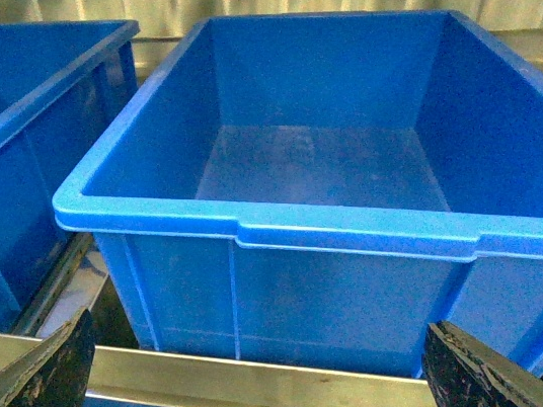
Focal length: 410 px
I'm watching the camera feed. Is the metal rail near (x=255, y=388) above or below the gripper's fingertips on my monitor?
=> Below.
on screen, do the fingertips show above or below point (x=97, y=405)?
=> Above.
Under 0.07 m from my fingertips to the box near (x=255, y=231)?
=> No.
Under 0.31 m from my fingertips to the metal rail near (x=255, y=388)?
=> Yes.
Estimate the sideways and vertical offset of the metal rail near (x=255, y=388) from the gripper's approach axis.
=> Right 0.016 m / down 0.187 m.
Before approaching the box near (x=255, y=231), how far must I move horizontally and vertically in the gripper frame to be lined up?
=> Right 0.008 m / down 0.031 m.
